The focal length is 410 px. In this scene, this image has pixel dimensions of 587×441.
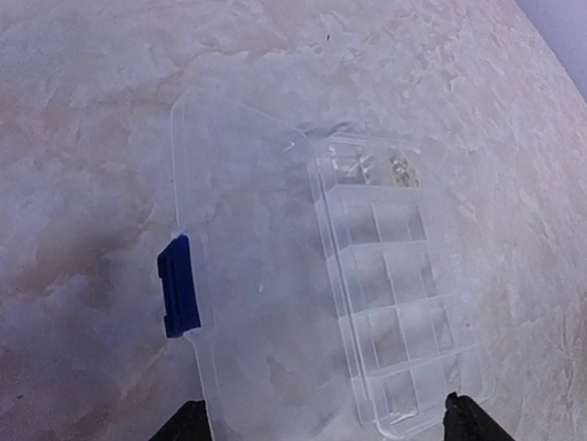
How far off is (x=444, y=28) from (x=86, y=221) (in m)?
0.307

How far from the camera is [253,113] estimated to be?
179 mm

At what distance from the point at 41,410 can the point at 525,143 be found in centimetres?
35.0

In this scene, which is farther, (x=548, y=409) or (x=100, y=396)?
(x=548, y=409)

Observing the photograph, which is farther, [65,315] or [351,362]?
[351,362]

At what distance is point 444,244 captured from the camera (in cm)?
20.2

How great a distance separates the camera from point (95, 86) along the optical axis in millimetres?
150

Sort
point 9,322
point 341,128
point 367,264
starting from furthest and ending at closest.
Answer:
point 341,128 > point 367,264 > point 9,322

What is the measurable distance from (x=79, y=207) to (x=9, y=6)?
0.376 ft

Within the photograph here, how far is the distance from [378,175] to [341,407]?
0.365 feet

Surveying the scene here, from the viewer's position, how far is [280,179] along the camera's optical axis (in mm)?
173

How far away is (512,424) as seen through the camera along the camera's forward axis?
179 millimetres

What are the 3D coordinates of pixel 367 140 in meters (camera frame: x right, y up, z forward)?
(0.038, 0.042, 0.204)

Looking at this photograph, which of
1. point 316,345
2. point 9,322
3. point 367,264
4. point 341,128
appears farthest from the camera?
point 341,128

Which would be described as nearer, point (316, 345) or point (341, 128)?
point (316, 345)

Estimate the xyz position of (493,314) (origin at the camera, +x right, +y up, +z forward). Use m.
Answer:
(0.110, -0.052, 0.201)

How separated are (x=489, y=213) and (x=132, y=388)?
0.706ft

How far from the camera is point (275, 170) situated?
6.82 inches

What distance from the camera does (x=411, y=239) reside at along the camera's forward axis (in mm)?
193

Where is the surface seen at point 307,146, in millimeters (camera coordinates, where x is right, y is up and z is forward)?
(6, 34, 185)

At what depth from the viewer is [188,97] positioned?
0.167m

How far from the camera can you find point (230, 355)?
0.137 metres

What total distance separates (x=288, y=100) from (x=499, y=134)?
176 millimetres
